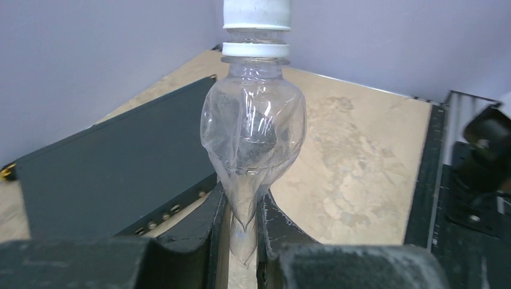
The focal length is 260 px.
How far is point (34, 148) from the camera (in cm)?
54.7
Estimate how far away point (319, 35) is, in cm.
72.8
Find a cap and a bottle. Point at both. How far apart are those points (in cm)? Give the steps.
Cap: at (260, 14), depth ≈ 10.3 cm
Bottle: at (254, 115), depth ≈ 11.2 cm
Gap in the image plane ≈ 3.9 cm
Depth gap = 11.2 − 10.3 = 0.9 cm
Distance = √(gap in the image plane² + depth gap²) = √(3.9² + 0.9²) = 4.0 cm
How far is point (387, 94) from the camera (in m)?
0.67
